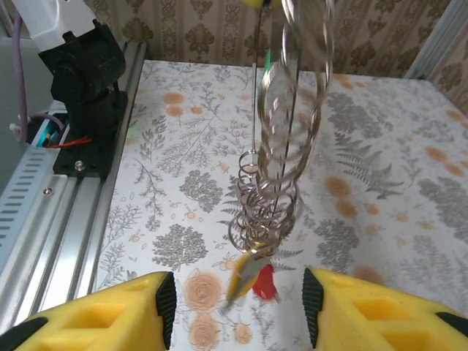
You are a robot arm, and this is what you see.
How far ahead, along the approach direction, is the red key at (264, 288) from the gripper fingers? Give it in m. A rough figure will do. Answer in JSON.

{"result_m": 0.16}

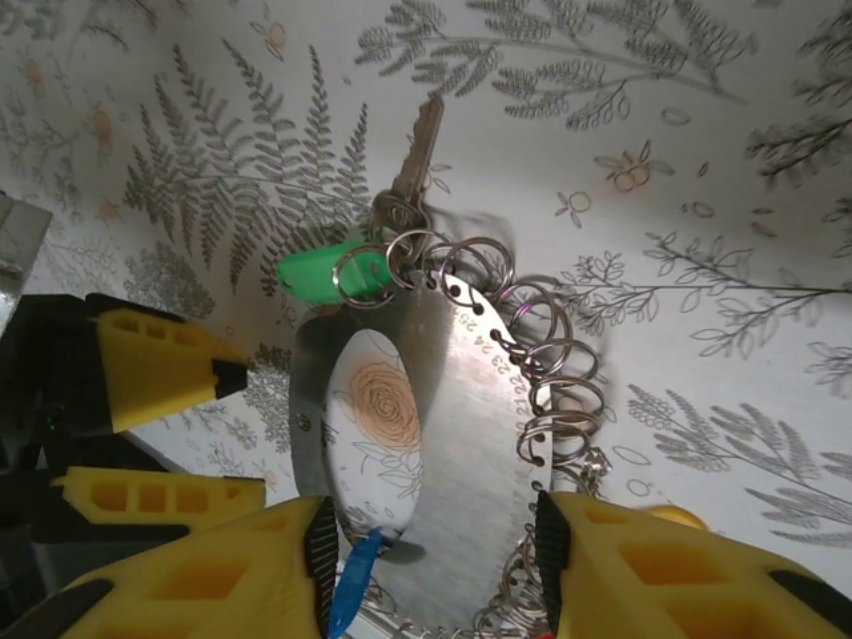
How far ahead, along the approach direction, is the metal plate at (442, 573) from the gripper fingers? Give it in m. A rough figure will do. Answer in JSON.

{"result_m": 0.09}

